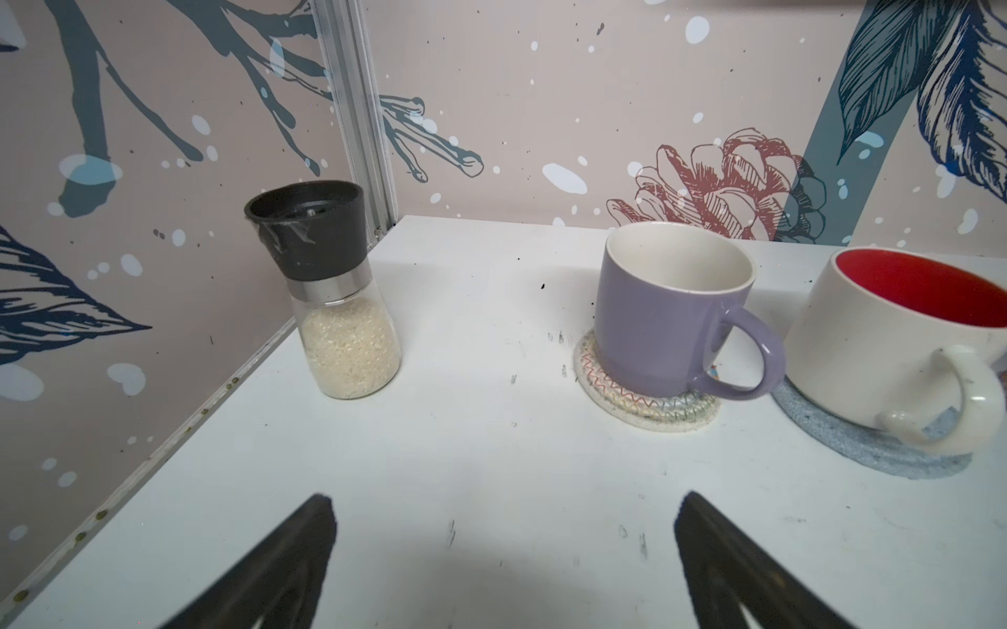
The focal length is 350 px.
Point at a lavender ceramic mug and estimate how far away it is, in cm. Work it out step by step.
Position in the image: (652, 357)
Endpoints: (688, 387), (694, 227)
Apparent span = √((694 - 688)² + (387 - 227)²) = 160 px
Real span ≈ 10.4 cm
Depth = focal length × real span / apparent span = 350 × 10.4 / 160 = 22.8 cm
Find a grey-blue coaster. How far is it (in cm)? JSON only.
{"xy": [868, 446], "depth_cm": 21.4}
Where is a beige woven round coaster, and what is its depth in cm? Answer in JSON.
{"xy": [679, 413], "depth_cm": 23.4}
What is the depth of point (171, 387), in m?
0.284
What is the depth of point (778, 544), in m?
0.179
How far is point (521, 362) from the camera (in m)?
0.280
